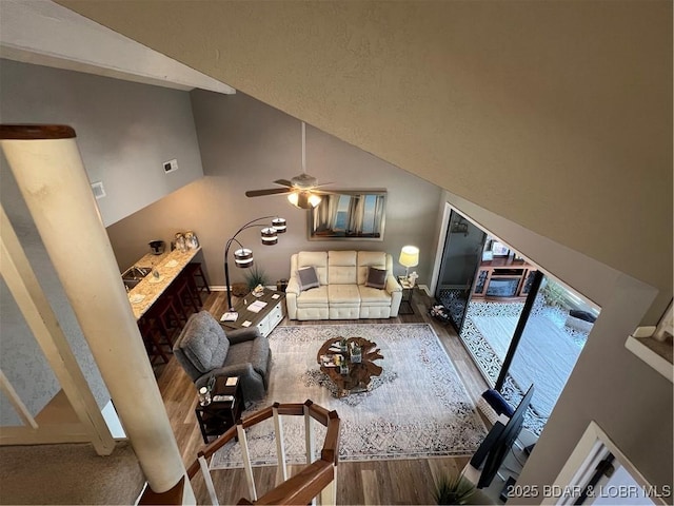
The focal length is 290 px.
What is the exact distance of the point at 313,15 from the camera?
2.50ft

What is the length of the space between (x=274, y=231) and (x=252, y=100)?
213 centimetres

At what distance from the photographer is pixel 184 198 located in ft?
16.5

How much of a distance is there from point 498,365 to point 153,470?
4374 mm

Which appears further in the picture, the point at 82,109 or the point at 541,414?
the point at 541,414

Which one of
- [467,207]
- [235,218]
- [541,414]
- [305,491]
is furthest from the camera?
[235,218]

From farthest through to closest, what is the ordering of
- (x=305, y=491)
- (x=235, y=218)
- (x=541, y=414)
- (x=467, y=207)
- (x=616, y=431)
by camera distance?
(x=235, y=218) → (x=467, y=207) → (x=541, y=414) → (x=616, y=431) → (x=305, y=491)

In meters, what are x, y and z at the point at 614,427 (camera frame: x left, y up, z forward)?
(-1.37, -0.86, 1.43)

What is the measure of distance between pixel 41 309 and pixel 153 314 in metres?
3.78

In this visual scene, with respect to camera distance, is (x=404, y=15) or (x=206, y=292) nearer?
(x=404, y=15)

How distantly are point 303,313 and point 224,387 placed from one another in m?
1.91

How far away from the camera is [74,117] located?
7.60 feet

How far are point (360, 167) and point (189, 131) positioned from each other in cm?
275

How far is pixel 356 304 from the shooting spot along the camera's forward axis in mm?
4938

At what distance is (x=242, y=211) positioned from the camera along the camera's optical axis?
5.18 meters

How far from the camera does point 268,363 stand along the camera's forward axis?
12.6 ft

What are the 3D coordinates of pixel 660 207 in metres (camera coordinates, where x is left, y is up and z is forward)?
(-0.73, 0.10, 0.65)

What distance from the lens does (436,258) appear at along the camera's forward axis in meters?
5.53

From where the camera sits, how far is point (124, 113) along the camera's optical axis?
9.58 feet

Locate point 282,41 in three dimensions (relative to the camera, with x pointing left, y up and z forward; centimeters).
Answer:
(15, 58, 80)

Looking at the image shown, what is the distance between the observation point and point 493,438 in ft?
8.04

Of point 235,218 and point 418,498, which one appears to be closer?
point 418,498

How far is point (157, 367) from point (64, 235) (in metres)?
4.22
